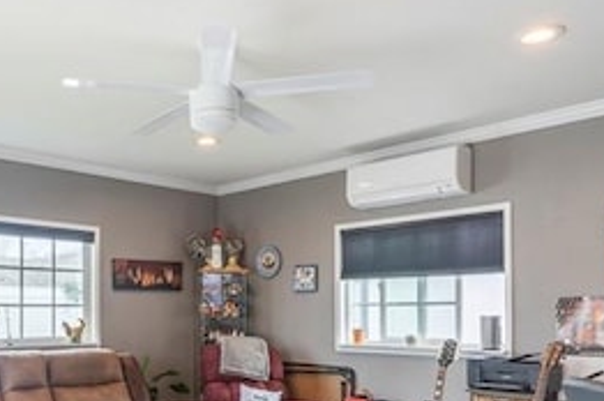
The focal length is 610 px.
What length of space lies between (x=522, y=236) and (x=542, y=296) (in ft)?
1.31

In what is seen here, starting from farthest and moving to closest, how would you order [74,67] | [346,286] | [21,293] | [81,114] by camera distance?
[346,286] → [21,293] → [81,114] → [74,67]

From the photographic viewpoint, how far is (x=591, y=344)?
12.9ft

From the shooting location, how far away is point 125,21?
8.25ft

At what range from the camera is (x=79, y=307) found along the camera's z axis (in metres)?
4.58

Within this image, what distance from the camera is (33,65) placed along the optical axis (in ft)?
9.27

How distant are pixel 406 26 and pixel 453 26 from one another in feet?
0.62

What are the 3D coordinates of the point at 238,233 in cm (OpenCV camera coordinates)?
(-62, 32, 564)

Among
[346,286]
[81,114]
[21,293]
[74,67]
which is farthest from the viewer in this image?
[346,286]

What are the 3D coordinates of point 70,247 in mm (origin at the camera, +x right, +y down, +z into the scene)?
(-1853, 362, 4582)

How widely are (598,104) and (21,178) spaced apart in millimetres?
3663

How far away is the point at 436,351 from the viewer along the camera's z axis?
4.45 metres

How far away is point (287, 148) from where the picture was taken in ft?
15.2

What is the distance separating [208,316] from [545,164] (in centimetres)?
270

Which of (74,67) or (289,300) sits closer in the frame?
(74,67)

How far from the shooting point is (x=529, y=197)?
432 centimetres

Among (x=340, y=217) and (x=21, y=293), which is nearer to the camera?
(x=21, y=293)

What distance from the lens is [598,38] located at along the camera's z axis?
3.18 metres

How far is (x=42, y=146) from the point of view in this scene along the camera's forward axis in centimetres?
413

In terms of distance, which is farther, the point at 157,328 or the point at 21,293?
the point at 157,328

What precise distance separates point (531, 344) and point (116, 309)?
2964mm

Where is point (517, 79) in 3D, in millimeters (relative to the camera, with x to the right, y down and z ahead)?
(1016, -560, 3607)

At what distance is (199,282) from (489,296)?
7.73ft
